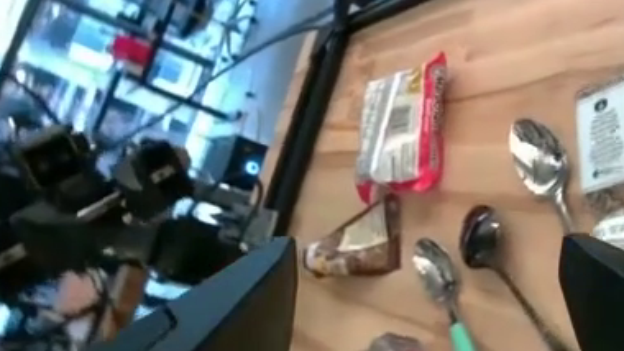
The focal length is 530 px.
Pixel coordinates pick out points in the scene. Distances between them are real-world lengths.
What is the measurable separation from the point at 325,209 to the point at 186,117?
4090mm

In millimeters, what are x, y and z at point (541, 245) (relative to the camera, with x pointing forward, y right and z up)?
(355, 160, -49)

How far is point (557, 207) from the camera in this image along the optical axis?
34.9 cm

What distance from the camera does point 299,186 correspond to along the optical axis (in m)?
0.76

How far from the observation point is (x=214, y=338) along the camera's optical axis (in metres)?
0.07

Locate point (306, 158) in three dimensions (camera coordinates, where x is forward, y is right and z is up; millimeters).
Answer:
(770, -5, 24)

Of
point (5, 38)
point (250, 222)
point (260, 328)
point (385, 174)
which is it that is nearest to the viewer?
point (260, 328)

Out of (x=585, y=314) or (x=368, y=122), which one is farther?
(x=368, y=122)

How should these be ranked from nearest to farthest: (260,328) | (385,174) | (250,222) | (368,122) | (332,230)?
(260,328) < (385,174) < (368,122) < (332,230) < (250,222)

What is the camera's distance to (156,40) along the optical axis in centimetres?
449.8

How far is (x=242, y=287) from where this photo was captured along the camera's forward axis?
83 millimetres

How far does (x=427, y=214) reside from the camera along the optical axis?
481mm

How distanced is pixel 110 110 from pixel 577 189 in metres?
4.49

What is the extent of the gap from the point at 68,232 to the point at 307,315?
0.27m

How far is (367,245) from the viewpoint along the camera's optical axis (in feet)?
1.77

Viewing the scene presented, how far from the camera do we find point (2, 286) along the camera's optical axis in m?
0.46

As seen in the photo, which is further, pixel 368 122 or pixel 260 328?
pixel 368 122

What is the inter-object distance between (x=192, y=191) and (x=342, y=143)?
214 millimetres

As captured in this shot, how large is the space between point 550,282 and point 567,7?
225 millimetres

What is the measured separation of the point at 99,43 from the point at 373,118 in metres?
4.35

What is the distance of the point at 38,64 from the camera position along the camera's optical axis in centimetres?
434.9

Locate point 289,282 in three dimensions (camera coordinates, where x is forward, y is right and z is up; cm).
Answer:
(9.8, -0.4, -1.9)
